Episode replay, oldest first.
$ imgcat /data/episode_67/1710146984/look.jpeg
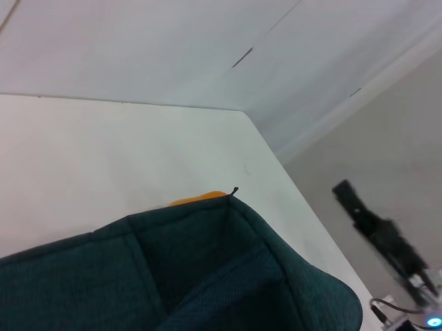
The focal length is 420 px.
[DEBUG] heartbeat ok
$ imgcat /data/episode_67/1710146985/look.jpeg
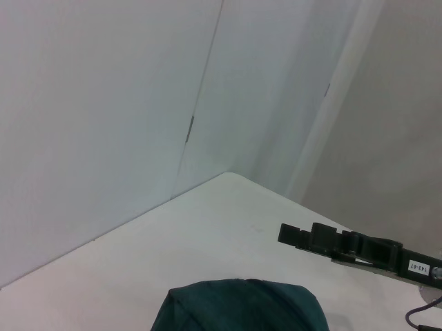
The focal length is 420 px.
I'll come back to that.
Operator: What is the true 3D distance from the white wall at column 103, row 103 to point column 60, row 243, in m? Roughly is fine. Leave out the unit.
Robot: 0.17
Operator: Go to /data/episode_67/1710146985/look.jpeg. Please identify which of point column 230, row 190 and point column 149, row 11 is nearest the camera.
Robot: point column 149, row 11
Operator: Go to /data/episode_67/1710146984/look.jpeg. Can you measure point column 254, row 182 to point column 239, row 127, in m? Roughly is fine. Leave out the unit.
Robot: 0.14
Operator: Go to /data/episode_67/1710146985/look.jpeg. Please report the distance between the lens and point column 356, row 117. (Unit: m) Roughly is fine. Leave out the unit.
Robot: 1.43
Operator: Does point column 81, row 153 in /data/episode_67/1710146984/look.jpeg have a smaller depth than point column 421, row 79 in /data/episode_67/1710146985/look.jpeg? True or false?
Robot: True
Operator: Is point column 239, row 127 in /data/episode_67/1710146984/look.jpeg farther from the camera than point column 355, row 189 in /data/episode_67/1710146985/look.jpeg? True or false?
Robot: False
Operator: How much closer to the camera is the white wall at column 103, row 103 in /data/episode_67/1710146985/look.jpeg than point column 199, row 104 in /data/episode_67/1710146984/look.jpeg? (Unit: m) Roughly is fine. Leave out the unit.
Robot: 0.31
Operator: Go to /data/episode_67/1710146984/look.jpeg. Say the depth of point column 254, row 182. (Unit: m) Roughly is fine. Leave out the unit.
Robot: 0.75
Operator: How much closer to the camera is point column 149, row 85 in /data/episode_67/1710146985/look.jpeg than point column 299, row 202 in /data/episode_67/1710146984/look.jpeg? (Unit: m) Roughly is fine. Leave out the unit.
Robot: 0.36
